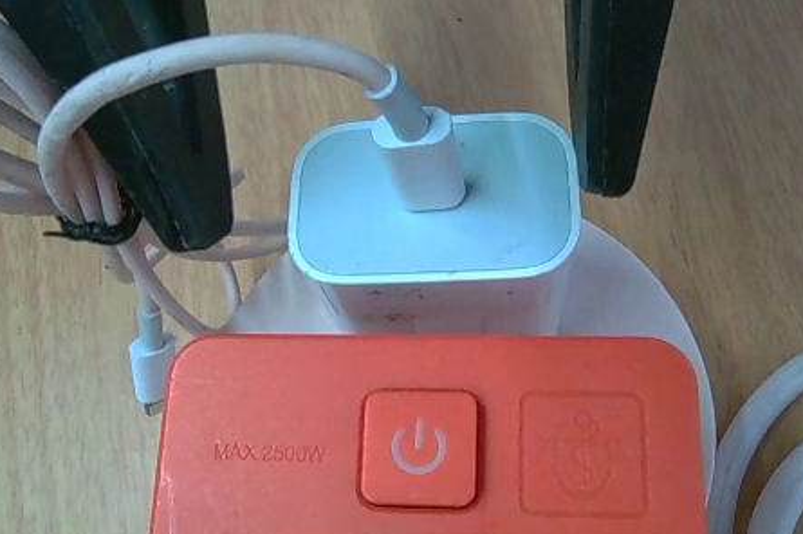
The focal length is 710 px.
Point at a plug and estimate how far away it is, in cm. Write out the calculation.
Position in the image: (446, 230)
Edges: (289, 217), (579, 223)
Apparent span = sqrt((579 - 289)**2 + (223 - 217)**2) = 290 px
Real span ~ 4.2 cm
Distance = focal length * real span / apparent span = 710 * 4.2 / 290 = 10.3 cm
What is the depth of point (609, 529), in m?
0.071
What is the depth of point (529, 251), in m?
0.099
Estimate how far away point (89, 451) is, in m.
0.176
